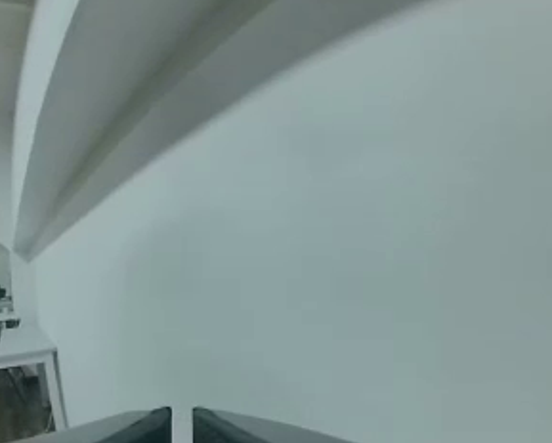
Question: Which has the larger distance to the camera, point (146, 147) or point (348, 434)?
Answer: point (146, 147)

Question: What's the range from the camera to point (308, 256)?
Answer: 29.9 cm

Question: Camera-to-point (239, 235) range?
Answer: 35.9 cm

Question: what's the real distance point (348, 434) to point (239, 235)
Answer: 25.0 cm

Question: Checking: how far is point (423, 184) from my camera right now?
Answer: 24.0 cm

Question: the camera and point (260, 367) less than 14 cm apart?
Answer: no

